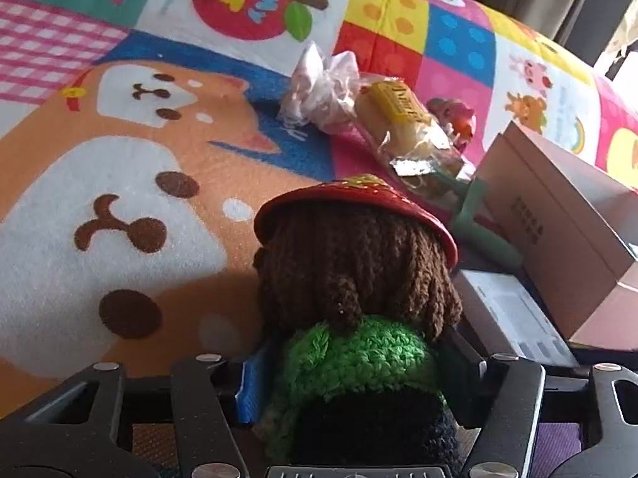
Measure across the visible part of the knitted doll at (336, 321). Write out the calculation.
Actual span ≈ 5.4 cm
Edge pixels: (268, 323), (458, 320)
Span in the image = √((458 − 268)² + (323 − 320)²) = 190 px
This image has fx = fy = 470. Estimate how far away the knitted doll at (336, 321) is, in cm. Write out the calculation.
Distance = focal length × actual span ÷ span in the image = 470 × 5.4 ÷ 190 = 13.4 cm
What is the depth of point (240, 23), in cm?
43.6
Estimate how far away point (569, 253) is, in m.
0.290
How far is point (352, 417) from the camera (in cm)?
10.8
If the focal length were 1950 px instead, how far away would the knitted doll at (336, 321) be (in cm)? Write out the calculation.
Distance = focal length × actual span ÷ span in the image = 1950 × 5.4 ÷ 190 = 55.4 cm
